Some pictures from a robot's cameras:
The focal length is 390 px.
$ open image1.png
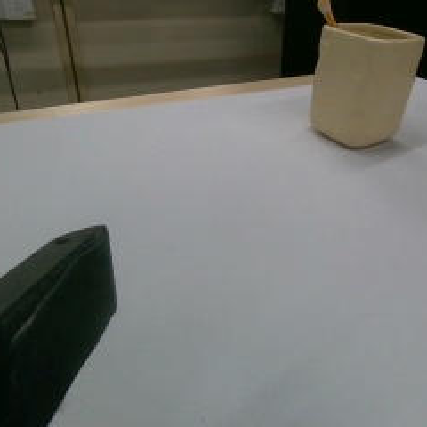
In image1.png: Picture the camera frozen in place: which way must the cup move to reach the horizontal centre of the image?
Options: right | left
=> left
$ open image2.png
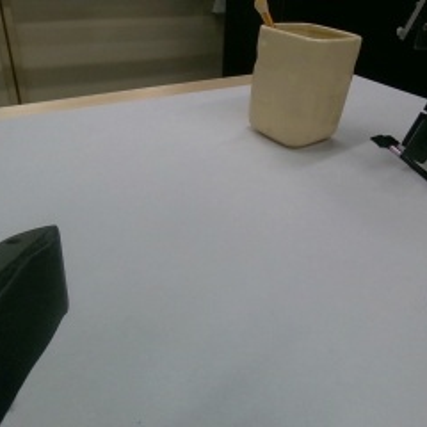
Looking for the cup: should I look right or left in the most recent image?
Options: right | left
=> right
